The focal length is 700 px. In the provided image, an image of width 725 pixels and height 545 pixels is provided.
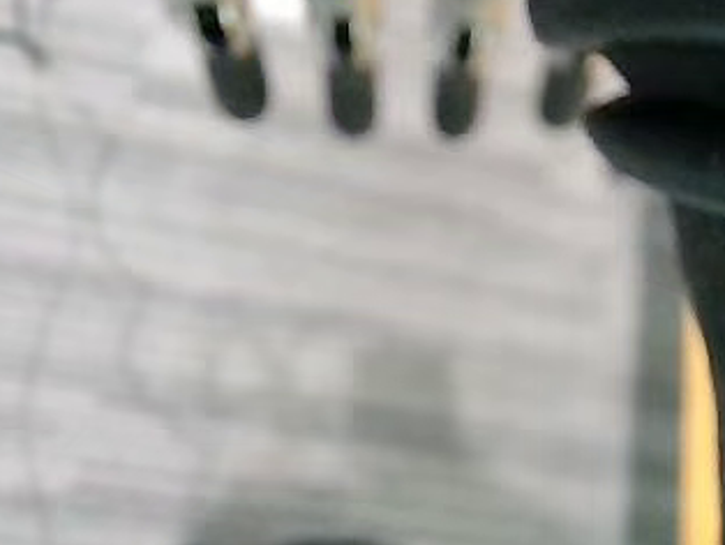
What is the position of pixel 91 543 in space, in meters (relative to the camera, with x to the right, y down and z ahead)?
(-0.197, 0.196, 0.512)

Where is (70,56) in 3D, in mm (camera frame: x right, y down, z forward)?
(-255, -189, 614)

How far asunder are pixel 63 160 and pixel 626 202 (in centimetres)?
51.4

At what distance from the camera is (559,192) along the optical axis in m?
0.665

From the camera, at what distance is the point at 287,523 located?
539 mm

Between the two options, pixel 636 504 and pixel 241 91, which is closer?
pixel 241 91

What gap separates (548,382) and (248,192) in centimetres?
30.9

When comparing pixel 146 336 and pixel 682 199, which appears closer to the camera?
pixel 682 199

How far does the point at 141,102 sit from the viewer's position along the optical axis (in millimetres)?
614

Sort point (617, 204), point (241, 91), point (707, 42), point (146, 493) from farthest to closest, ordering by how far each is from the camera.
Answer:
point (617, 204) → point (146, 493) → point (241, 91) → point (707, 42)

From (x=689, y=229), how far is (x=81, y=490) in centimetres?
53.5

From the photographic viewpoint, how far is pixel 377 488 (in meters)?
0.558

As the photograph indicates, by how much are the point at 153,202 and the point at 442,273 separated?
0.255 metres

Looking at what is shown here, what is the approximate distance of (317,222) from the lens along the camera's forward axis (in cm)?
61.2

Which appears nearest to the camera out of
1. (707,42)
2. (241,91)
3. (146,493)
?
(707,42)

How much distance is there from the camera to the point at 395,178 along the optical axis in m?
0.638

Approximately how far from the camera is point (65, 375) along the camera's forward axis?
21.28 inches

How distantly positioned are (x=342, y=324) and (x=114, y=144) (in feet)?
0.814

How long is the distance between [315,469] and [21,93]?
399mm

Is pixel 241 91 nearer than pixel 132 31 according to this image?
Yes

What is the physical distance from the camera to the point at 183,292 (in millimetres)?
574

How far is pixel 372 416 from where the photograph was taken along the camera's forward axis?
22.55 inches

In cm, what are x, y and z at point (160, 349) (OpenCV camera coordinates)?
(-16.1, 6.1, 55.8)
